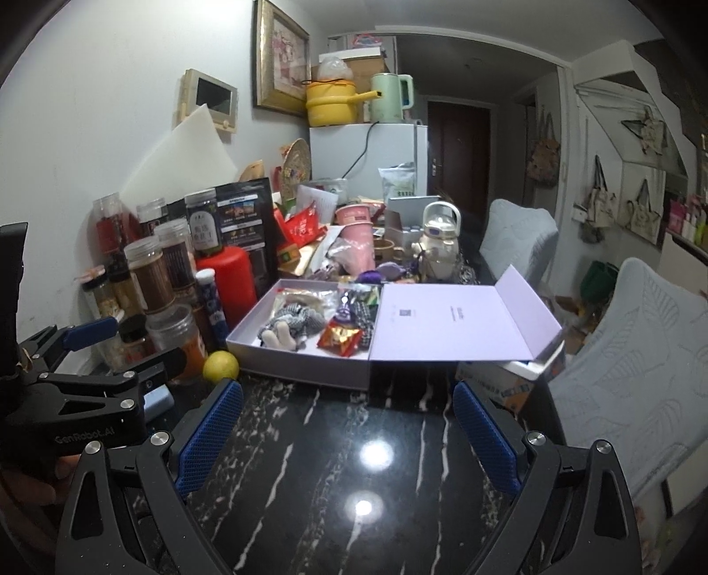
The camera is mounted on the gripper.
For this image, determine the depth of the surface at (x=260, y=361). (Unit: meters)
The depth is 0.388 meters.
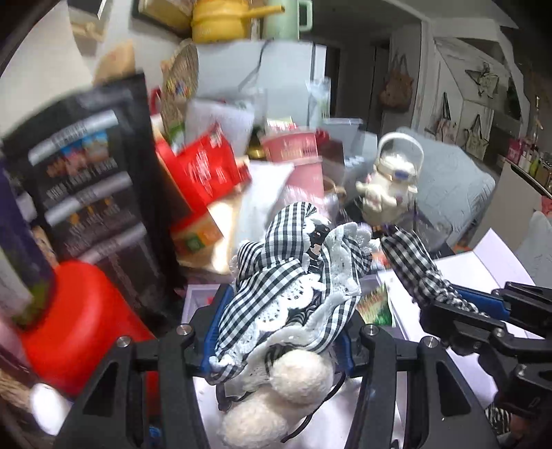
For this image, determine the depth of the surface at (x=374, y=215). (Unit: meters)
The depth is 0.372 meters.
